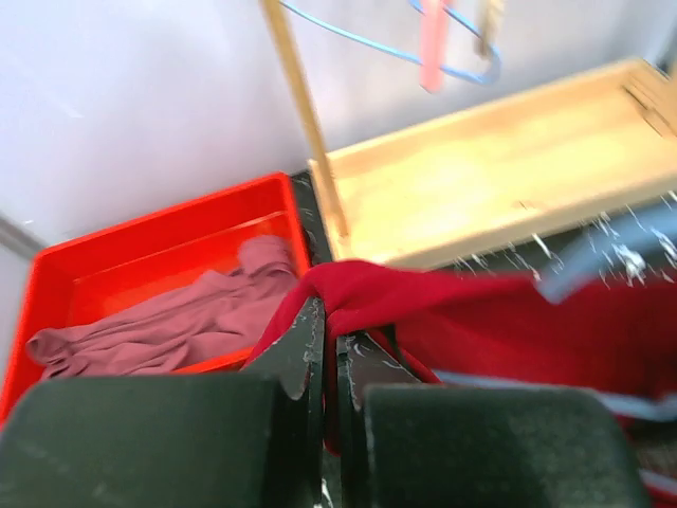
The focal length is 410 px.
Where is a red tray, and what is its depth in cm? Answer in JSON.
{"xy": [159, 238], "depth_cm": 68.6}
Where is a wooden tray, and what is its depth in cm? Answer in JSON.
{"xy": [497, 159], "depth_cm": 66.9}
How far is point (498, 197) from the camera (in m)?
0.63
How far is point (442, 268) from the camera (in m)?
0.59
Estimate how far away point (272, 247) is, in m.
0.62
